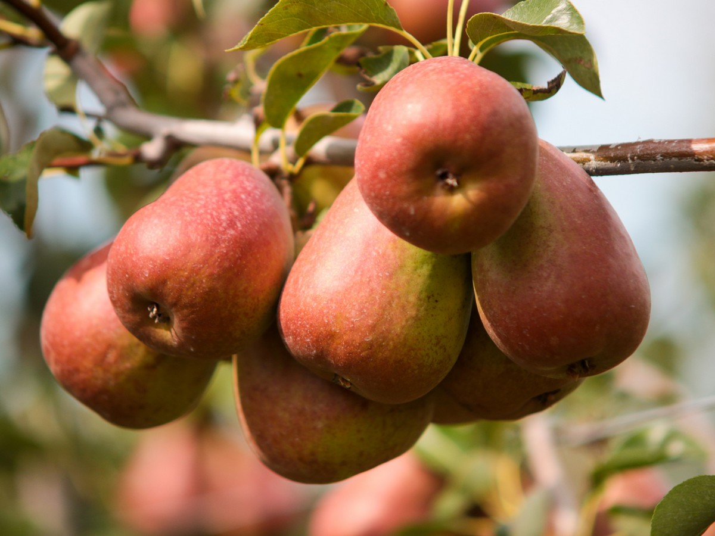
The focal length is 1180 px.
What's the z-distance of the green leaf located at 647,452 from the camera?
Approx. 61.0 centimetres.
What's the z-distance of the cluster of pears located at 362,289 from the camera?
Approx. 43.0 centimetres.
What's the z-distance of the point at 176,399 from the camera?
Approx. 50.8 centimetres.
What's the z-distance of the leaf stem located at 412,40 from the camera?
Approx. 45.2 centimetres.
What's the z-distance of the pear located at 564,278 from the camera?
Approx. 40.8 centimetres.
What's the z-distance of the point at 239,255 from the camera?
Approx. 44.4 centimetres.
